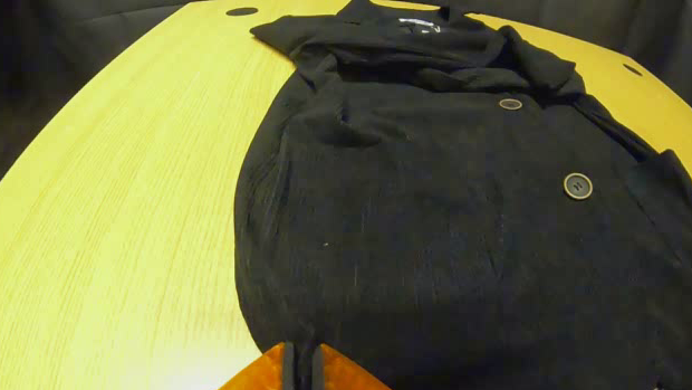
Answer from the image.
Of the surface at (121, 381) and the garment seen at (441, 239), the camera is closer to the surface at (121, 381).
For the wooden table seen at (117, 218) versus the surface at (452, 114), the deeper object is the surface at (452, 114).
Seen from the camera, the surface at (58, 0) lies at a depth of 47 centimeters.
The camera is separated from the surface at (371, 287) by 15 centimeters.
